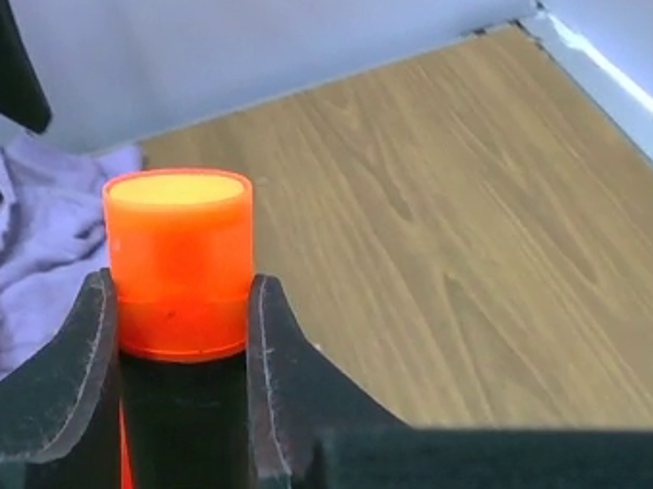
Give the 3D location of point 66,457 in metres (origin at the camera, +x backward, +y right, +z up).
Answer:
(-0.078, -0.027, -0.022)

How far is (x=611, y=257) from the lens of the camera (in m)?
0.456

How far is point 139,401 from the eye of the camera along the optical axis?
13.3 cm

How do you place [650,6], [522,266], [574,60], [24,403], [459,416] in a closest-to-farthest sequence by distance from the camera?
[24,403] < [459,416] < [522,266] < [650,6] < [574,60]

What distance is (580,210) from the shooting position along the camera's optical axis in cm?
48.2

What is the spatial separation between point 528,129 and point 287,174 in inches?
6.70

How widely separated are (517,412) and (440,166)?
0.628 feet

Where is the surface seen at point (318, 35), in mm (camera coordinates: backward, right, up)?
(-647, -7, 180)

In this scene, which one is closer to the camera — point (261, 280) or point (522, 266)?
point (261, 280)

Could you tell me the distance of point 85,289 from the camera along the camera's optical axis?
13.0cm

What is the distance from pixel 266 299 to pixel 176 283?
0.050 feet

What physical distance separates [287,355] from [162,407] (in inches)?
1.66

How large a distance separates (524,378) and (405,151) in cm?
19.8

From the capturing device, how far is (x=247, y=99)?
0.670m

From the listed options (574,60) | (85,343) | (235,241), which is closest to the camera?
(85,343)

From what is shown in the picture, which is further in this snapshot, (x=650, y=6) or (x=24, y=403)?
(x=650, y=6)

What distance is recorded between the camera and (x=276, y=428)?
78 millimetres

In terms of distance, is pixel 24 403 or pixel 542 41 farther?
pixel 542 41

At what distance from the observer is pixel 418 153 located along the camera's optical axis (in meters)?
0.544

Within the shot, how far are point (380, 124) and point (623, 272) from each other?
0.676 feet

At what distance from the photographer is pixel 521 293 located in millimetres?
447

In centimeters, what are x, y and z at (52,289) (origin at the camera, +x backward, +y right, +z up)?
(-46.6, -17.4, -2.9)

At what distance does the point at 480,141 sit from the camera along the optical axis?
0.541 m
